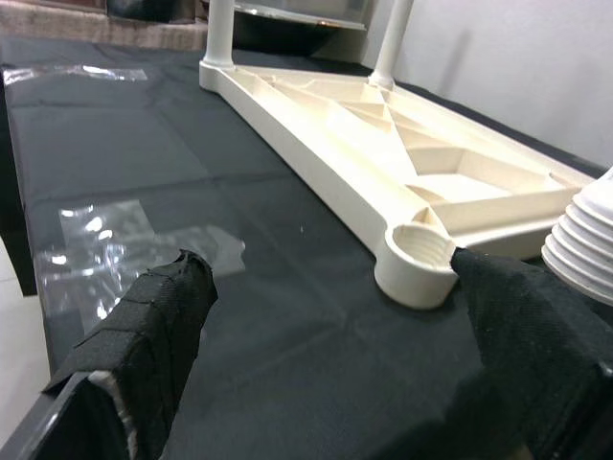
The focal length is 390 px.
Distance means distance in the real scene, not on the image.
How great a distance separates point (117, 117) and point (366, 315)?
37.9 cm

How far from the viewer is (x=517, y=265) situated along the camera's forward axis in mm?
84

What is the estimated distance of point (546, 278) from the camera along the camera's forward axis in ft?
0.255

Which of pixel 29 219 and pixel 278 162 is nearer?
pixel 29 219

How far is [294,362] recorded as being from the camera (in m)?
0.216

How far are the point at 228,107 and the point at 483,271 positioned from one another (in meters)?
0.534

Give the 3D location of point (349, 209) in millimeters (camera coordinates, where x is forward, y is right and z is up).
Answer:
(339, 34, 17)

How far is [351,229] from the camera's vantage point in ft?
1.115

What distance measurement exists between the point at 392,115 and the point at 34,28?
0.894 metres

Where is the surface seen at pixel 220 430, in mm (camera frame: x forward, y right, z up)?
(176, -40, -91)

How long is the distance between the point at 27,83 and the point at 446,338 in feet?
1.837

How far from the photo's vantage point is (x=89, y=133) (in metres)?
0.411

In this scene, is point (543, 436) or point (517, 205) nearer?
point (543, 436)

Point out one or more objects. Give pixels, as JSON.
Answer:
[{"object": "empty round socket", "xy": [421, 259]}]

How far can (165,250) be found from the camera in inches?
10.97

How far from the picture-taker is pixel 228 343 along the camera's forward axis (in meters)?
0.220

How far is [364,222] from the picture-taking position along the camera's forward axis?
0.321 meters

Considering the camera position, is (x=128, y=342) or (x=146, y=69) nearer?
(x=128, y=342)
